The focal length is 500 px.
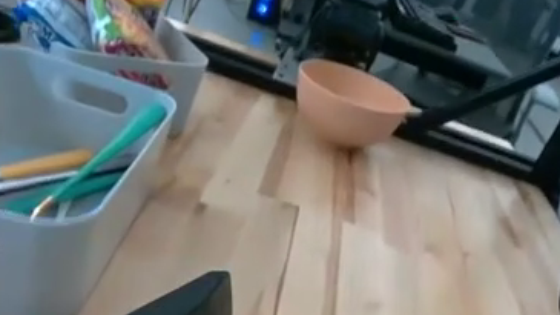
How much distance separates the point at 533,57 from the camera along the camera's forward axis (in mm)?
1941

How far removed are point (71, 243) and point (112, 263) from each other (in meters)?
0.093

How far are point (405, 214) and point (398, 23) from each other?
73.5cm

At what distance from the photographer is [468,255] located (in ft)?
1.607

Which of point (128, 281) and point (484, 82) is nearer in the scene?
point (128, 281)

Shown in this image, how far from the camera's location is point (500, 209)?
61.8cm

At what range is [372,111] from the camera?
57.1cm

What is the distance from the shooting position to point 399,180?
0.604 m

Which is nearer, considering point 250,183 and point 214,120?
point 250,183

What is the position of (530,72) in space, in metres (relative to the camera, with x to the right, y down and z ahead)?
(0.356, -0.122, 0.677)

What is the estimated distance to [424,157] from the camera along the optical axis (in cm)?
69.6

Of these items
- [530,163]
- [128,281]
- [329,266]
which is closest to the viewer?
[128,281]

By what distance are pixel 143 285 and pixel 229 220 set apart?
10.8 cm

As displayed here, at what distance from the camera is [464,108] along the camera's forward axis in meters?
0.709

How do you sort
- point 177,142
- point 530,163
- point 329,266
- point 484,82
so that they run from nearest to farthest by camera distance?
point 329,266, point 177,142, point 530,163, point 484,82

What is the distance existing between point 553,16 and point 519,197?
1.576 meters

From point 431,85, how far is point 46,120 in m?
0.973

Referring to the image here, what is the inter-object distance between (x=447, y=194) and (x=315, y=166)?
0.177 metres

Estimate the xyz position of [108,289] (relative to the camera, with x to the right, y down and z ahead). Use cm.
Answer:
(-10.9, 8.5, 33.1)

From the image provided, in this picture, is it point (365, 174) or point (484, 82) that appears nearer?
point (365, 174)

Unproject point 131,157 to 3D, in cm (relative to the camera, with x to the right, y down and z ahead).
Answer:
(-11.4, 0.1, 40.9)

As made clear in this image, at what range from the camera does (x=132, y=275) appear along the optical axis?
346mm

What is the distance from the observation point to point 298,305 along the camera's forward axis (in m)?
0.361
